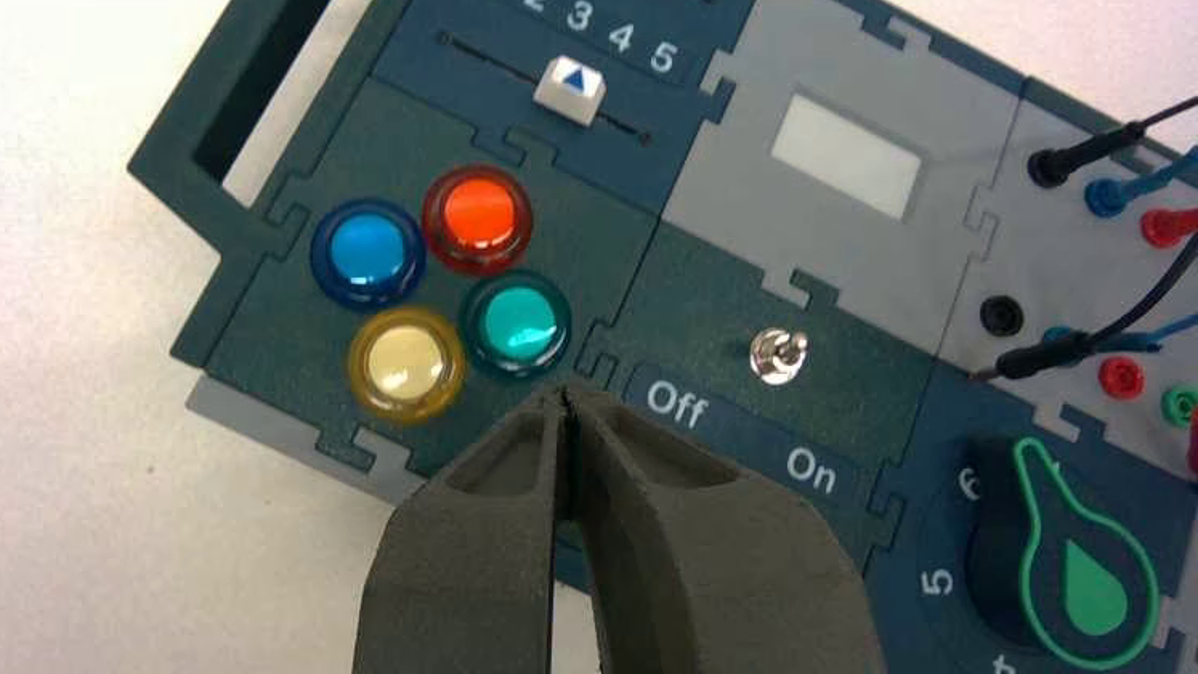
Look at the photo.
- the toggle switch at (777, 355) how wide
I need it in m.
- 0.016 meters
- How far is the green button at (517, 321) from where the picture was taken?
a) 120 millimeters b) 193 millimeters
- b
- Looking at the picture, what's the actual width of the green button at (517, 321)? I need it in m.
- 0.031 meters
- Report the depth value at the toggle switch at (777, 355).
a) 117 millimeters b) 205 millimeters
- b
